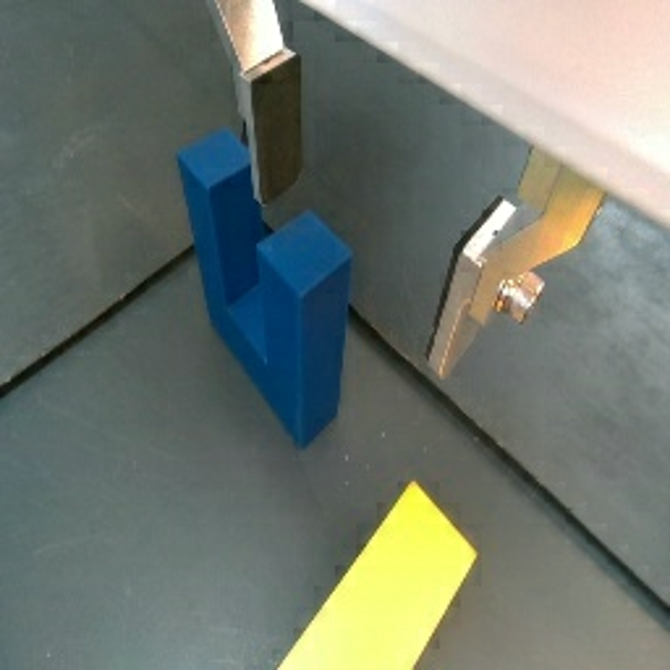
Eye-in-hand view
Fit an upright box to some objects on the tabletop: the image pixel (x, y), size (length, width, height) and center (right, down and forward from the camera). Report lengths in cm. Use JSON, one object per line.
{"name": "blue U-shaped block", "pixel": [278, 302], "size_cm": [9.7, 3.2, 10.0], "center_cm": [-3.9, -1.3, 22.8]}

